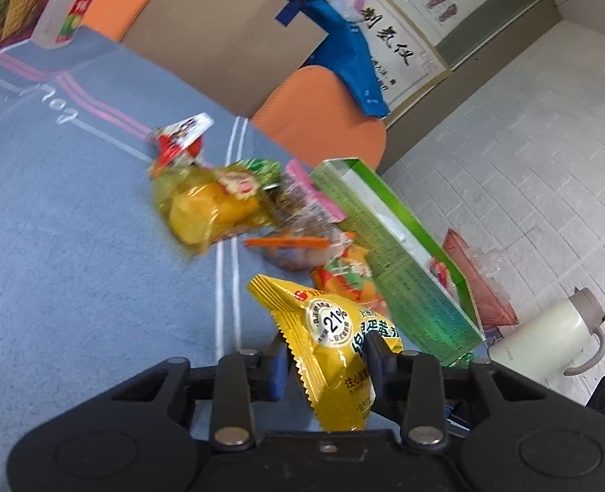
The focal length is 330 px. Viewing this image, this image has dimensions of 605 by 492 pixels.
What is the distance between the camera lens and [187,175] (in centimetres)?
20.3

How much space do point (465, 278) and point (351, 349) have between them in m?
0.443

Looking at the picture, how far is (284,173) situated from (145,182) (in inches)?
4.59

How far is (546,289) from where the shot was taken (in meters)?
0.601

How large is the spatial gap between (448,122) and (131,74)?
1087mm

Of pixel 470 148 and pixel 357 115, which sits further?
pixel 470 148

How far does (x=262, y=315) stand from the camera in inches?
8.58

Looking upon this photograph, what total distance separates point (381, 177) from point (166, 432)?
4.143ft

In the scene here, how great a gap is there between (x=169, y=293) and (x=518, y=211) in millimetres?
865

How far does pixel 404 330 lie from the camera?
355 millimetres

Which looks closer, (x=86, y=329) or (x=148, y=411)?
(x=148, y=411)

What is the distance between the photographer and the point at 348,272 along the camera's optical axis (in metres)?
0.291

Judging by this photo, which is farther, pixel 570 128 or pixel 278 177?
pixel 570 128

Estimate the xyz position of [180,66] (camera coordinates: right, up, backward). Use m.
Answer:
(-0.286, 0.410, -0.640)

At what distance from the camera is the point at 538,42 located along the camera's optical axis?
0.841 meters

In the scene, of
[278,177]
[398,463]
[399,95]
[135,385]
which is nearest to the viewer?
[398,463]

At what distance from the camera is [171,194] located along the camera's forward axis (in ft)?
0.652

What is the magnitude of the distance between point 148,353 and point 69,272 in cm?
5.8

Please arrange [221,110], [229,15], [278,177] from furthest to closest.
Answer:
1. [229,15]
2. [221,110]
3. [278,177]

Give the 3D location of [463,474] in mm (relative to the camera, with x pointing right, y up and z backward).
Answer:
(29, -42, -44)

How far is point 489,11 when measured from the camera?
0.804 meters

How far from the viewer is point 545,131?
2.420 feet

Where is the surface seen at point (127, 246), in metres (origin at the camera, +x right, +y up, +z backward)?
(-0.102, 0.001, -0.173)
